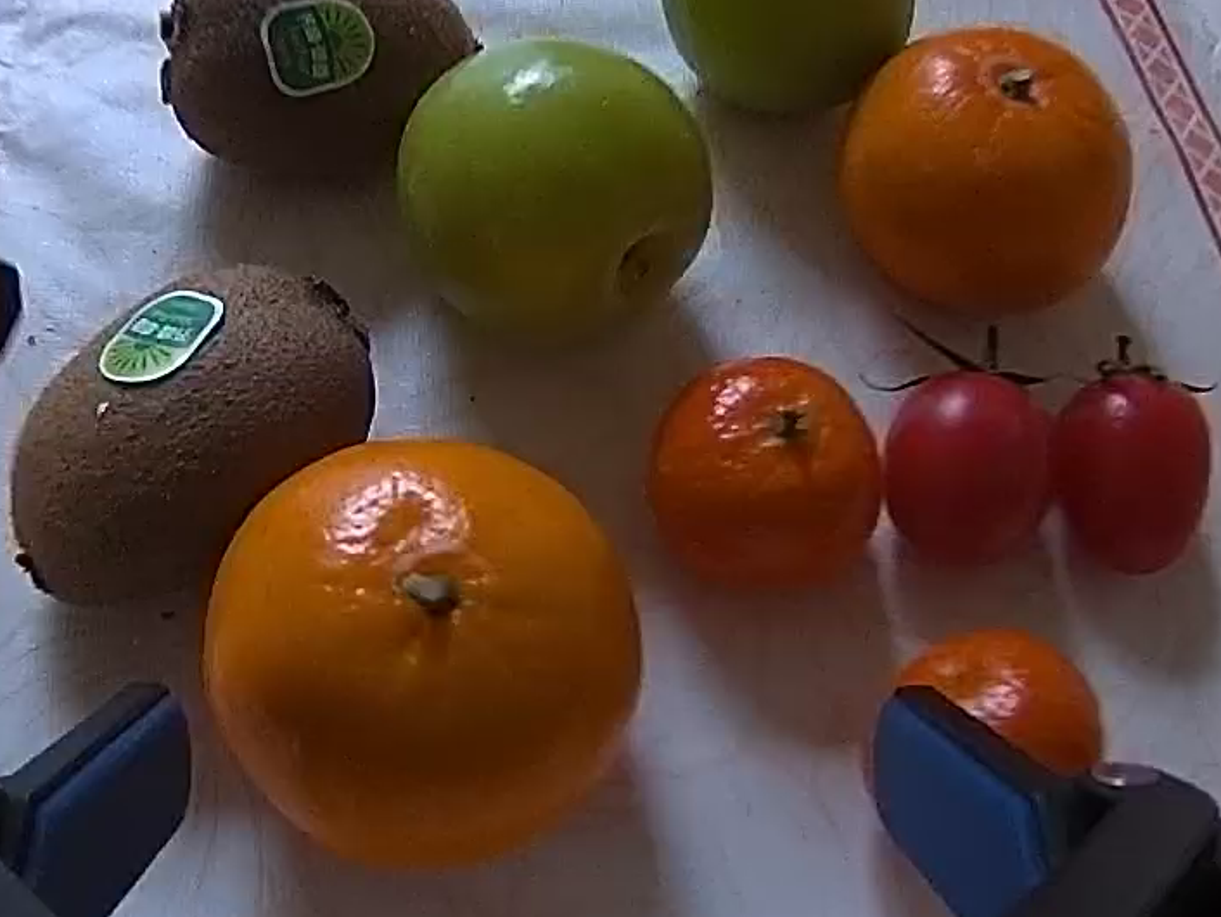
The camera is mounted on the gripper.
1. From this photo, how wide is the large orange at [421, 628] (cm)? A rough figure will do.
6 cm
2. Which one is deeper in the image, the large orange at [421, 628] or the kiwi at [229, 378]?
the kiwi
3. Length of the straight line joining the large orange at [421, 628] and the kiwi at [229, 378] (cm)? A rough figure will do.
6 cm
